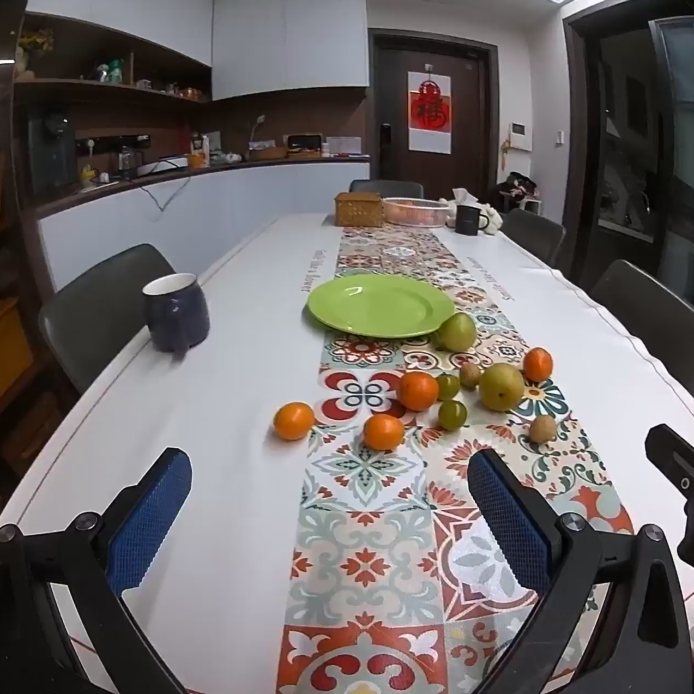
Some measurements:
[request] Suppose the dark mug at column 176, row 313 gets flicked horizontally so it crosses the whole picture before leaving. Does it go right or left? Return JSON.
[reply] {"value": "right"}
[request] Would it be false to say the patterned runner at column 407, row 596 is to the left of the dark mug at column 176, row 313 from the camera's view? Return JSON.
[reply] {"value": "yes"}
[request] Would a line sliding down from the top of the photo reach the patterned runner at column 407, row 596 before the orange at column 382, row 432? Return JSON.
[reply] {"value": "no"}
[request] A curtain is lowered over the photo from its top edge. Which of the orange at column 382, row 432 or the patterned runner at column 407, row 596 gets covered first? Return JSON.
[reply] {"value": "the orange"}
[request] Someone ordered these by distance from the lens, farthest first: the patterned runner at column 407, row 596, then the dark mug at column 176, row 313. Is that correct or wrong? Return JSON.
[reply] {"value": "wrong"}
